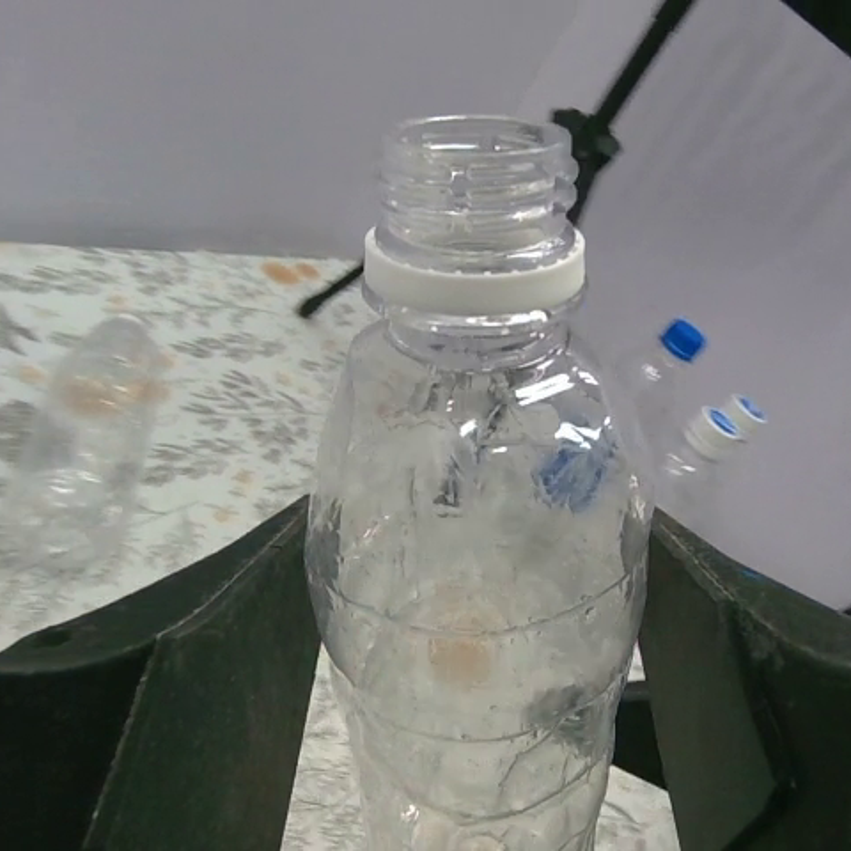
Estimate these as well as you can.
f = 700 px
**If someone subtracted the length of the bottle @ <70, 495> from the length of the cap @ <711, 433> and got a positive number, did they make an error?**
yes

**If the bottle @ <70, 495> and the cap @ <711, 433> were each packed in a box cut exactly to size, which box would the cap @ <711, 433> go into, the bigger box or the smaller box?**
the smaller box

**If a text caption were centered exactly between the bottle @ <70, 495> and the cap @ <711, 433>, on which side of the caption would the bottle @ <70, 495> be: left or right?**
left

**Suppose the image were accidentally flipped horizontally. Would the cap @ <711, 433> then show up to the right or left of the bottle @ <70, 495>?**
left

